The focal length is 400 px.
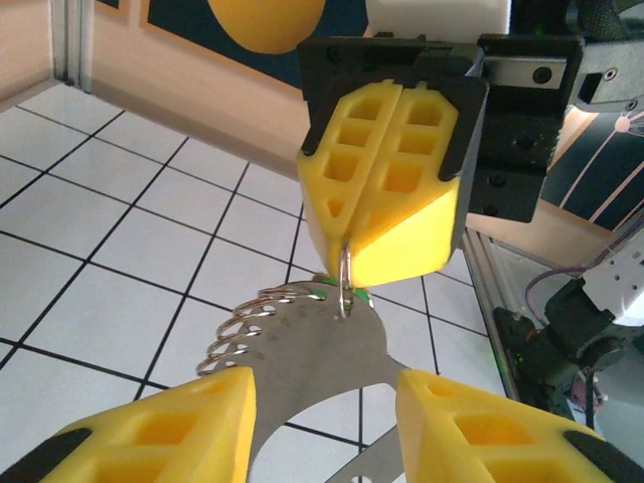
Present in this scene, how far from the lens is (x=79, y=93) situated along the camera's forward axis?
58.8 centimetres

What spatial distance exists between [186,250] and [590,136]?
0.66m

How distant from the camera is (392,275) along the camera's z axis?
0.12m

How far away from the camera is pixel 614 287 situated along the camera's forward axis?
0.43m

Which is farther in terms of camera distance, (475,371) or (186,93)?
(186,93)

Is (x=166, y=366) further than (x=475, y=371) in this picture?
No

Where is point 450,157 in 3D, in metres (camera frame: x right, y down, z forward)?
(0.037, -0.024, 0.112)

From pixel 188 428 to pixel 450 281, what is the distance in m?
0.59

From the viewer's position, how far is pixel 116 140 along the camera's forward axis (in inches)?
21.37

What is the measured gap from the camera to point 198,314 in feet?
1.31

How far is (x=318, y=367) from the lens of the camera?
0.12 m

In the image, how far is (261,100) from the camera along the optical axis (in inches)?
25.92

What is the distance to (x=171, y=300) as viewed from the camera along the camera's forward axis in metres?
0.40

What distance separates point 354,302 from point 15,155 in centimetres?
50.3

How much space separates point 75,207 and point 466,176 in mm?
443

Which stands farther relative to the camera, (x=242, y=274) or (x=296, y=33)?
(x=296, y=33)

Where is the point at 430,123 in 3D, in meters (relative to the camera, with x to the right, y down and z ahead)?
(0.035, -0.038, 0.126)
